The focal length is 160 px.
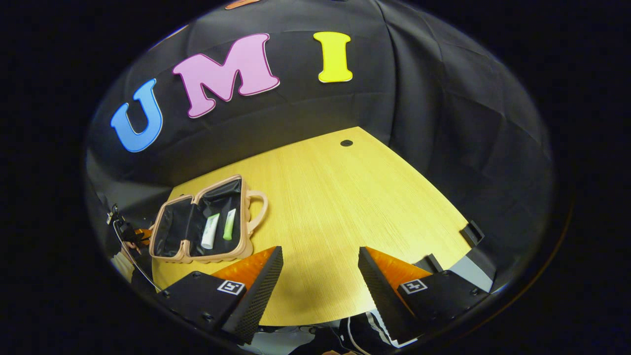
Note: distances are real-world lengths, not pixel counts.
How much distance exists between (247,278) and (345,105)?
0.727 meters

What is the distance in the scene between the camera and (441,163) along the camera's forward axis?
0.655m

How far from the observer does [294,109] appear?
1.818 feet

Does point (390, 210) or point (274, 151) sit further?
point (274, 151)

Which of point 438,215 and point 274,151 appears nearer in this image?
point 438,215

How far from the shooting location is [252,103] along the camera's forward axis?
1.548ft

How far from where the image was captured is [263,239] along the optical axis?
0.377 m

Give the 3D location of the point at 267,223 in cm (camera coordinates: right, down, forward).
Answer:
(-13.7, 13.4, 41.6)

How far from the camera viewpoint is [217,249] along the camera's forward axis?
0.356 meters

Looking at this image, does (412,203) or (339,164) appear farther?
(339,164)

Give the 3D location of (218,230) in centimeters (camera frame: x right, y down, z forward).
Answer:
(-30.8, 17.3, 40.6)

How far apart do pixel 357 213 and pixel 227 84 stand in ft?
2.035

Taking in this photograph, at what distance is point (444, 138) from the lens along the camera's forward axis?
568 mm

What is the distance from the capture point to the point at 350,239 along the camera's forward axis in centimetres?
34.4

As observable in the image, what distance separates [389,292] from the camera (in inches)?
2.52

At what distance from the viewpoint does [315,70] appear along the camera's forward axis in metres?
0.449

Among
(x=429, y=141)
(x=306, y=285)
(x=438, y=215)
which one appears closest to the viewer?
(x=306, y=285)

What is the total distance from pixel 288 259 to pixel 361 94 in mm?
755

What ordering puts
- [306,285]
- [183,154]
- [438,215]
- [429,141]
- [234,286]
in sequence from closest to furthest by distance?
[234,286]
[306,285]
[438,215]
[183,154]
[429,141]

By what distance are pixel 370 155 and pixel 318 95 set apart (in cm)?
34.0

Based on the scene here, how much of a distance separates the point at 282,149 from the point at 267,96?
0.965ft

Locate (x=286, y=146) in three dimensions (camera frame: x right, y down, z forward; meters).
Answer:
(-0.140, -0.186, 0.715)

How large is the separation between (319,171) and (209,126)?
46.5 cm
